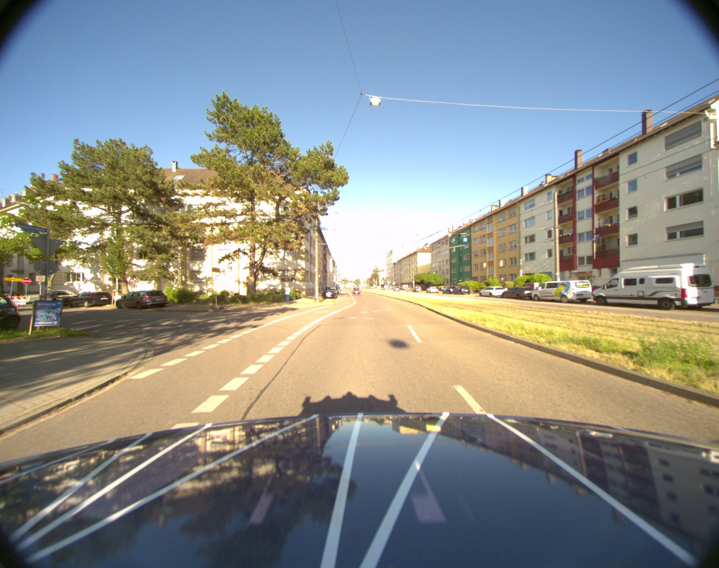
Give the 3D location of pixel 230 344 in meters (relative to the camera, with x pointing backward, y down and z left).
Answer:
(-7.77, 1.76, 4.03)

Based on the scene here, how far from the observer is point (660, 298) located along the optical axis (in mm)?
15832

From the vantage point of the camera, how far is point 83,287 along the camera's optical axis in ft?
113

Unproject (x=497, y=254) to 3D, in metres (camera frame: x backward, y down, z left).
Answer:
(-48.72, -6.24, -26.37)

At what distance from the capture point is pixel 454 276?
225ft

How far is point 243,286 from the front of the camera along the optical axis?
1425 inches

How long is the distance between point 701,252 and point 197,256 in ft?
175

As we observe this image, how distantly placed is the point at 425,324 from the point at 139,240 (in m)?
33.6

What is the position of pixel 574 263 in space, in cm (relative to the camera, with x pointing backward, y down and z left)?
(-3232, -306, -2734)

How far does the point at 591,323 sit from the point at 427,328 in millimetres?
6552

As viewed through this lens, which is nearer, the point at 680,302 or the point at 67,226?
the point at 680,302

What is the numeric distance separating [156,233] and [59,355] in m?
23.8

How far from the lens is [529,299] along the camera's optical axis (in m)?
29.6

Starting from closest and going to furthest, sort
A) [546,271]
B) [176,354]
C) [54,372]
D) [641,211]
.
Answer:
1. [54,372]
2. [176,354]
3. [641,211]
4. [546,271]

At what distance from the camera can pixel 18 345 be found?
7907mm

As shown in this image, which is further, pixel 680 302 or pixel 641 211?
pixel 641 211

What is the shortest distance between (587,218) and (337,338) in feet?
130

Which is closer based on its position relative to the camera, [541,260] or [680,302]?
[680,302]

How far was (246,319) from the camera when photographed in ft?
43.9

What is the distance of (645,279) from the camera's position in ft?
54.8

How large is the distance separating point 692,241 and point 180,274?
55292 mm

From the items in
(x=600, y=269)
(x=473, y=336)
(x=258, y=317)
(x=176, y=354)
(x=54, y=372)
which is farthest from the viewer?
(x=600, y=269)

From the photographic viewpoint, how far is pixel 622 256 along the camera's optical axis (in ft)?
87.6
